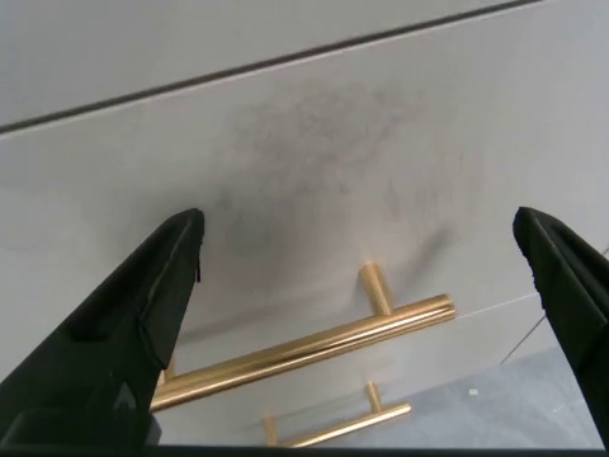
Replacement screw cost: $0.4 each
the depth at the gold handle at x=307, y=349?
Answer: 0.200 m
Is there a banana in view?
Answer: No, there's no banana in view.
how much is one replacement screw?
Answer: $0.4 each
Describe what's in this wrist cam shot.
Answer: A close-up of pale drawer or cabinet fronts with gold bar handles, with dark gripper fingers at the left and right edges and a grey surface at the bottom right.
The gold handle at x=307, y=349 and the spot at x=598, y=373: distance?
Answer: 0.135 m
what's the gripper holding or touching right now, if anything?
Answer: Nothing that I can see
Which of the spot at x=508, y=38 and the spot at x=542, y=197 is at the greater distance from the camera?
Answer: the spot at x=542, y=197
